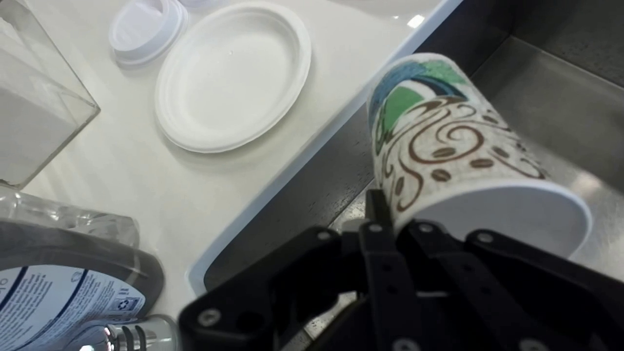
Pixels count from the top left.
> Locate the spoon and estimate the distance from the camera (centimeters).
This photo doesn't show any spoon.
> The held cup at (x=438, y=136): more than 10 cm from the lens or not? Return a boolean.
True
